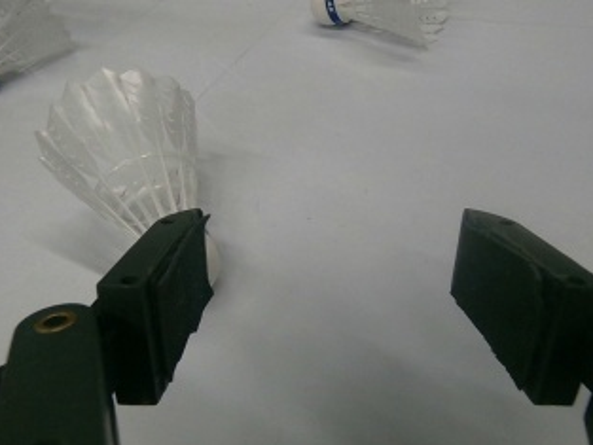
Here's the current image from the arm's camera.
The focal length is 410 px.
<question>To pick up the white shuttlecock @ (116, 139), how wide is it across (inches)? Round it.</question>
<answer>Approx. 2 in</answer>
<question>How far does the white shuttlecock @ (116, 139) lie from the point of view of this shot (inches)? Round it.</question>
<answer>Approx. 6 in</answer>
